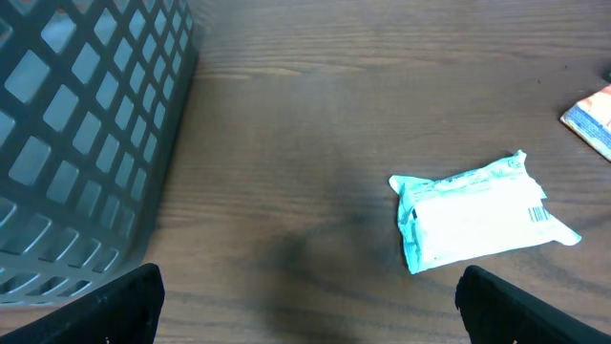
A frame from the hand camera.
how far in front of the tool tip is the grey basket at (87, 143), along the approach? About 0.108 m along the axis.
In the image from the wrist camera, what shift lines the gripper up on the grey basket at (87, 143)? I'd say 0.137 m left and 0.004 m up.
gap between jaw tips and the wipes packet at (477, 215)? Distance is 0.194 m.
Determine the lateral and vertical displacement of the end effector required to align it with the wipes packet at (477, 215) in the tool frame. The gripper should go 0.131 m right and 0.062 m down.
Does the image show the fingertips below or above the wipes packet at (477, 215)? The fingertips appear below the wipes packet at (477, 215) in the image.
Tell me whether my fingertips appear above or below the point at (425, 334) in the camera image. In the camera image, the fingertips are above the point at (425, 334).
